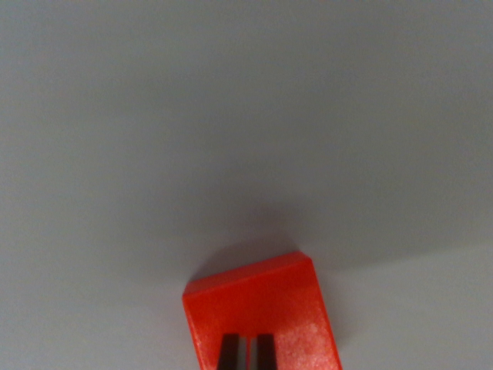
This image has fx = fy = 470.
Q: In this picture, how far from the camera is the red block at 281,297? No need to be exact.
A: About 15cm.
